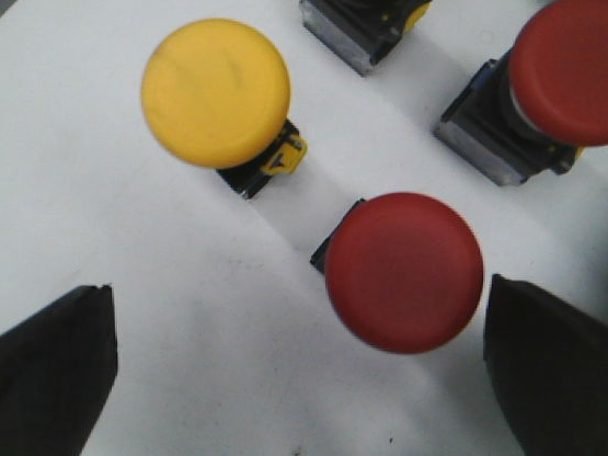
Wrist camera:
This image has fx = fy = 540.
Input: If you stretched a string from point (367, 453) straight to point (489, 169), how long would it be? Give it in mm. Format: JSON
Output: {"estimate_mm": 113}
Input: What's the spatial distance between point (403, 78) and point (272, 368)? Give it in mm. Format: JSON
Output: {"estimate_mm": 122}
Input: What's the depth of point (403, 78) in this frame? Give it in mm. Format: JSON
Output: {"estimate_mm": 209}
